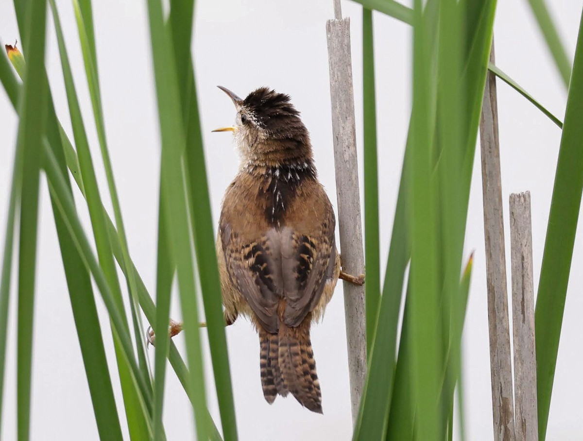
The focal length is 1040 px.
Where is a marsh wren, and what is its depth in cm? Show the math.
Location: (276, 245)
Edges: (265, 88), (285, 394)
Size in the image = √((285 − 265)² + (394 − 88)²) = 307 px
True size ≈ 11.0 cm
Distance = focal length × true size / size in the image = 1040 × 11.0 / 307 = 37.3 cm
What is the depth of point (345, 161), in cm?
33.2
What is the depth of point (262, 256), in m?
0.368
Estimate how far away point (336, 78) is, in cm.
32.4
